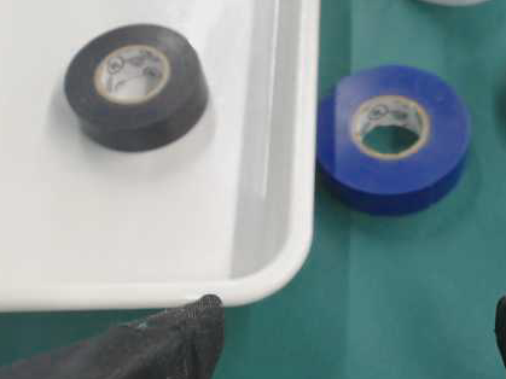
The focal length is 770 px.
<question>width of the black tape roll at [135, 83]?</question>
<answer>64 mm.</answer>
